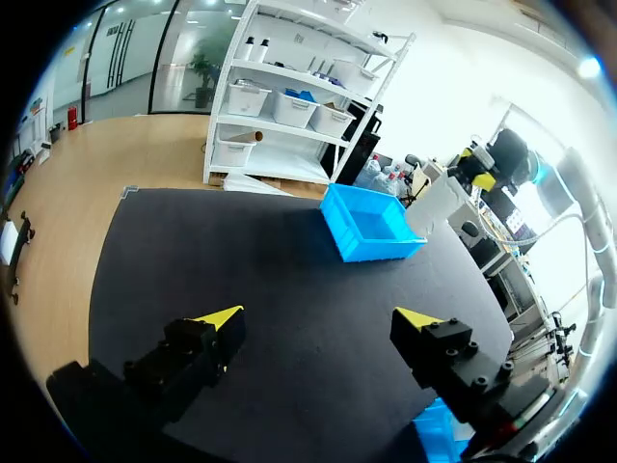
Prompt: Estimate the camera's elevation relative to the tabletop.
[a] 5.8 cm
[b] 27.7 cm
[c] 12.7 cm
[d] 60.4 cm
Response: b

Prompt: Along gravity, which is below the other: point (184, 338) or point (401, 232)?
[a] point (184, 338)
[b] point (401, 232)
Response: b

